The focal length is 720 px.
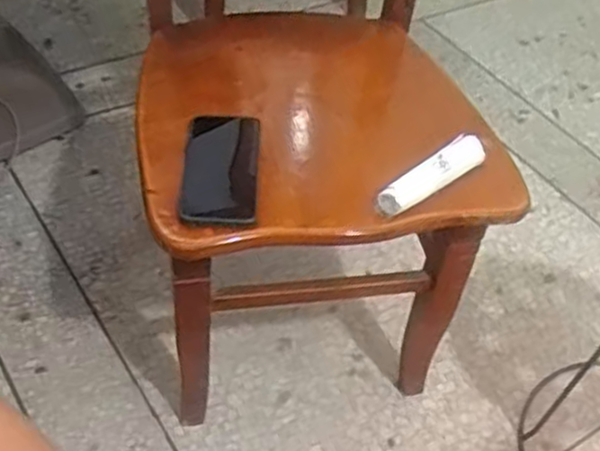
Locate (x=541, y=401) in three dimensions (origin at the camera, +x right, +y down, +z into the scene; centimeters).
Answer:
(37.6, 27.4, 110.4)

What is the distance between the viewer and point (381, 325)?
1192 mm

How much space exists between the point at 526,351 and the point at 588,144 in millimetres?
580

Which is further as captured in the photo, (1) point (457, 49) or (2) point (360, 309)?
(1) point (457, 49)

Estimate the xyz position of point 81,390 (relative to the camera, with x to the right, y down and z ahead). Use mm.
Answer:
(-326, 246, 1057)

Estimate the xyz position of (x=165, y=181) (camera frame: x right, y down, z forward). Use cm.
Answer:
(-13.8, -4.4, 73.5)

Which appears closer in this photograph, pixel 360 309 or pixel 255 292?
pixel 255 292

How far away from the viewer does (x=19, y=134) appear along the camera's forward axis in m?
1.383

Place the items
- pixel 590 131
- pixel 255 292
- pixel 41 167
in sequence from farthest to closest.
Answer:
pixel 590 131 → pixel 41 167 → pixel 255 292

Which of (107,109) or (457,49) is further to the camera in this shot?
(457,49)

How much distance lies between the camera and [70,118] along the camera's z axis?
1.456 m

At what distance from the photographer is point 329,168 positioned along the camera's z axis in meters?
0.894

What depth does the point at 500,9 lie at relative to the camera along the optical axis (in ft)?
6.186

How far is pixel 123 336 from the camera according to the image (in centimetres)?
112.6

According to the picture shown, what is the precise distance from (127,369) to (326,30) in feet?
1.888

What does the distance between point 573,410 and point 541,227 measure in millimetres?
387

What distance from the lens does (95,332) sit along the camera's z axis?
44.01 inches

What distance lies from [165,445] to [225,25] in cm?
58.4

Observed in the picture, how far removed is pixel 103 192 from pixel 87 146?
136mm

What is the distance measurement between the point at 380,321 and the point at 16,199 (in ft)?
2.299

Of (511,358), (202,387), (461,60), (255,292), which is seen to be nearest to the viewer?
(255,292)

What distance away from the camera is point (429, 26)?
180.5 centimetres

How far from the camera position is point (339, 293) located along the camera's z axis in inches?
35.11
